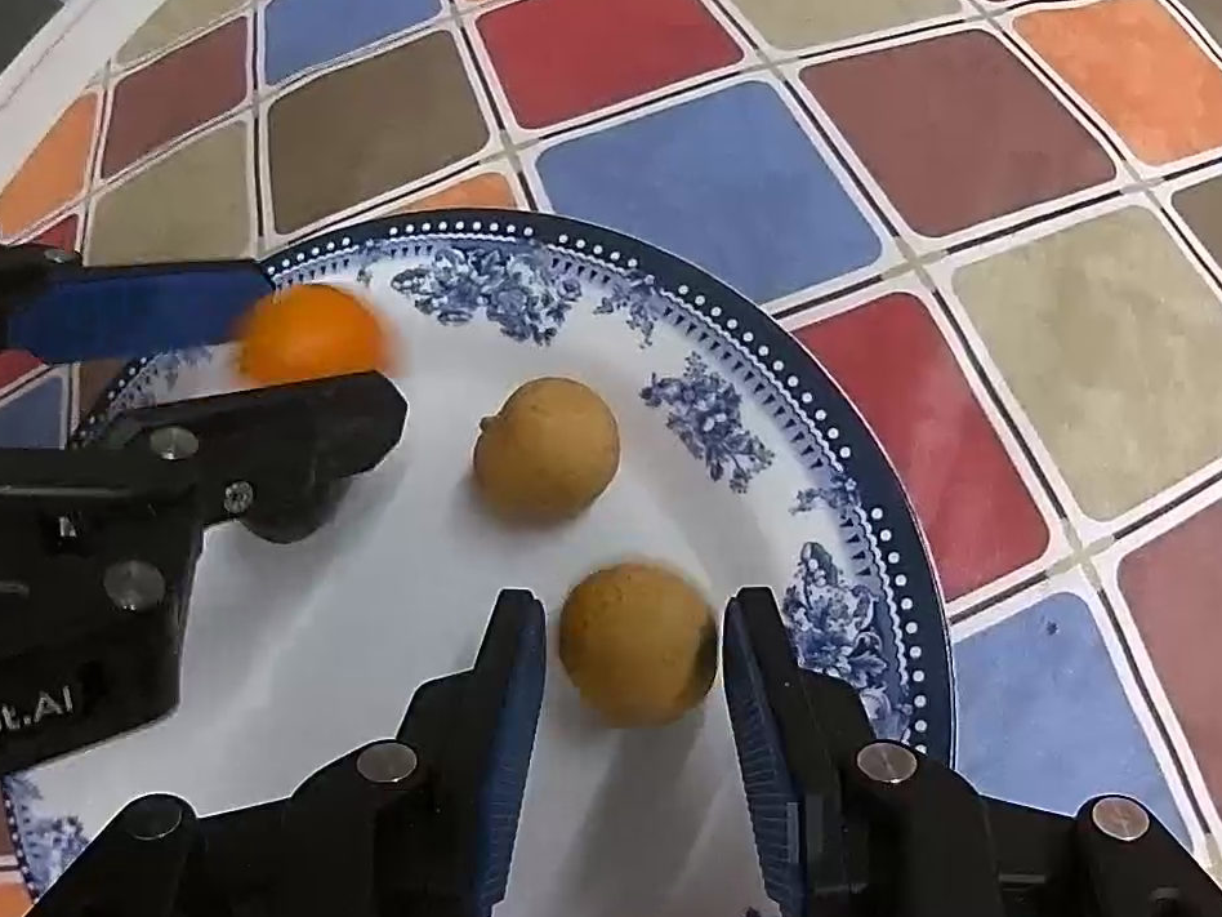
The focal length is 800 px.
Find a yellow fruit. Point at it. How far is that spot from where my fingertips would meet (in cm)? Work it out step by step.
Where the fingertips would meet: at (639, 619), depth ~ 12.9 cm
Yellow fruit: at (632, 626), depth ~ 10.9 cm
Ahead = object depth - fingertip depth = 10.9 - 12.9 = -2.0 cm
Right of the fingertips ~ -0.1 cm
Down from the fingertips ~ -0.5 cm
Straight-line distance = sqrt(ahead**2 + right**2 + down**2) = sqrt((-2.0)**2 + (-0.1)**2 + (-0.5)**2) = 2.1 cm
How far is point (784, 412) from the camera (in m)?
0.149
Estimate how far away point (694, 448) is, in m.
0.153
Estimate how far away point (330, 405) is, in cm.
12.4
